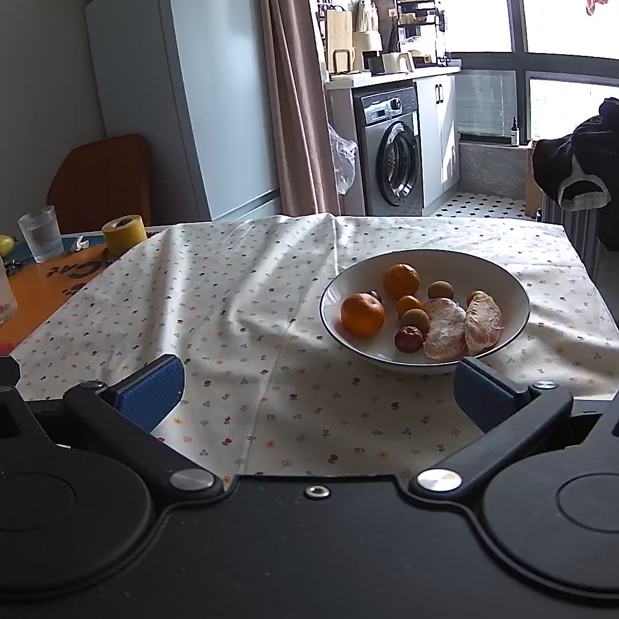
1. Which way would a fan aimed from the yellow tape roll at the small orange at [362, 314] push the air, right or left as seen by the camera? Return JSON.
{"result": "right"}
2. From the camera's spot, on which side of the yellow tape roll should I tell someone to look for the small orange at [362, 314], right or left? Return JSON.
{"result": "right"}
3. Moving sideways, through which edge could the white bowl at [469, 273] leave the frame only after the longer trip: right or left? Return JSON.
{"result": "left"}
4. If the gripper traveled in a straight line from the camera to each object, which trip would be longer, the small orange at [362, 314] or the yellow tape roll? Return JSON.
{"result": "the yellow tape roll"}
